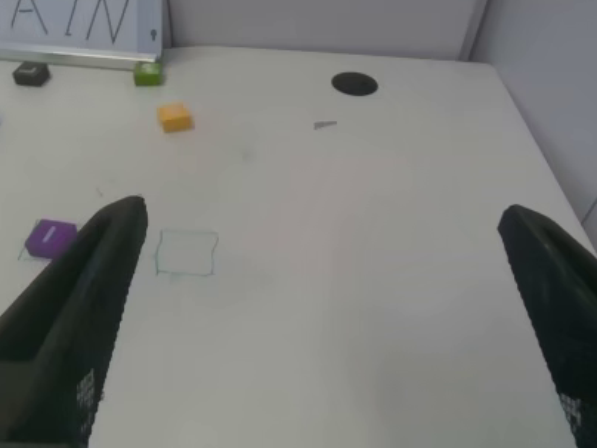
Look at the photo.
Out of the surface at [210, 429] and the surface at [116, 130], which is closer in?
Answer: surface at [210, 429]
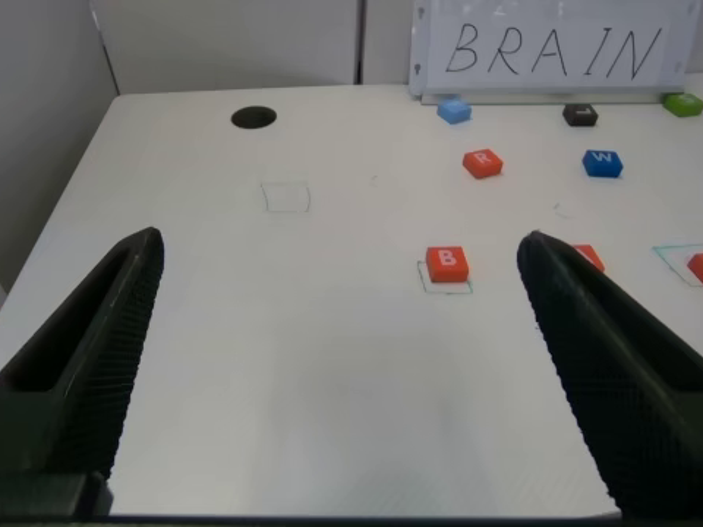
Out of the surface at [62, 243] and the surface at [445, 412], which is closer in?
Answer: surface at [445, 412]
